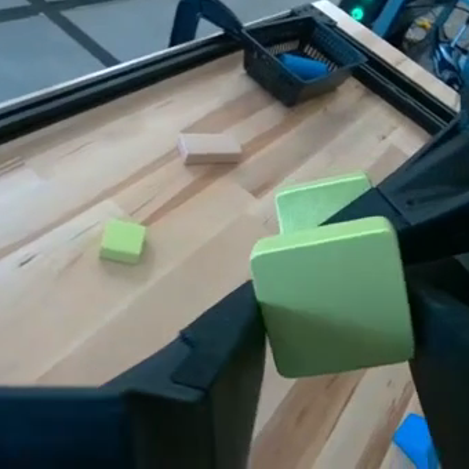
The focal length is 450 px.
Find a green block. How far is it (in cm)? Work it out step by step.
Location: (334, 294)
Edge pixels: (319, 226), (344, 371)
Span in the image = √((344 − 319)² + (371 − 226)²) = 147 px
Actual span ≈ 3.3 cm
Depth = focal length × actual span ÷ span in the image = 450 × 3.3 ÷ 147 = 10.1 cm
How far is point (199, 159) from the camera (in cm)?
45.8
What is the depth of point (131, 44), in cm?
202.1
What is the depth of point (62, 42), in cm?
186.5
